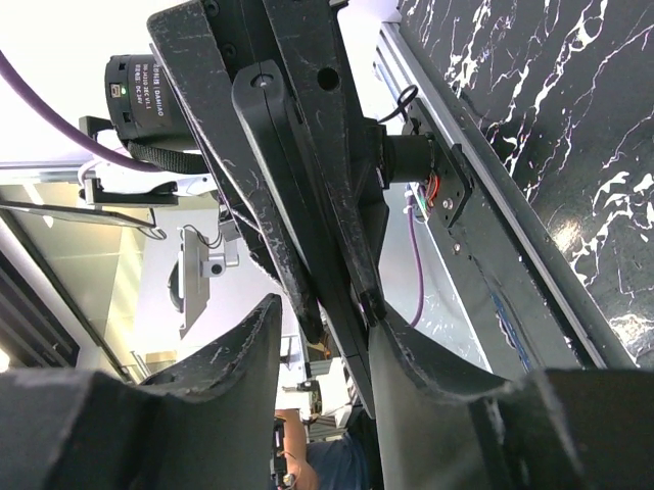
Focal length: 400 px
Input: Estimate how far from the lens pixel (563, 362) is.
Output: approximately 339 millimetres
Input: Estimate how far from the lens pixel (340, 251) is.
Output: approximately 117 millimetres
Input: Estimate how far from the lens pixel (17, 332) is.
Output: approximately 3127 millimetres
